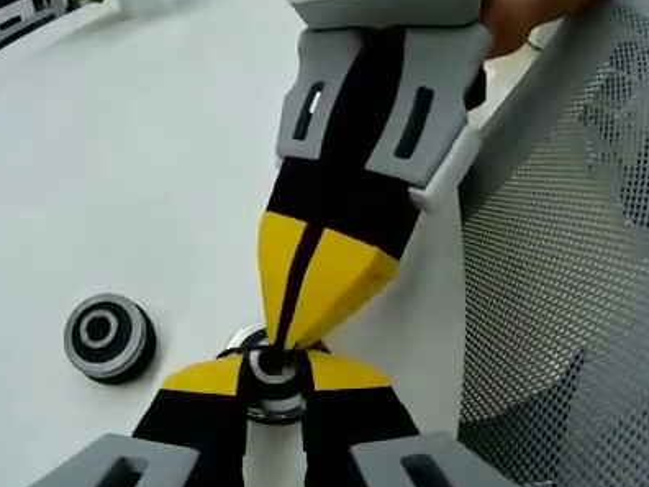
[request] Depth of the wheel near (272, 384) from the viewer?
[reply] 4.7 in.
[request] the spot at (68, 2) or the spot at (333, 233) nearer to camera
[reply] The spot at (333, 233).
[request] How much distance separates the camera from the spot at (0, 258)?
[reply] 6.3 in.
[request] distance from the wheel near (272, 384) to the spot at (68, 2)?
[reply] 104.5 in.
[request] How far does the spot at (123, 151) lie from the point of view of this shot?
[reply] 9.3 in.
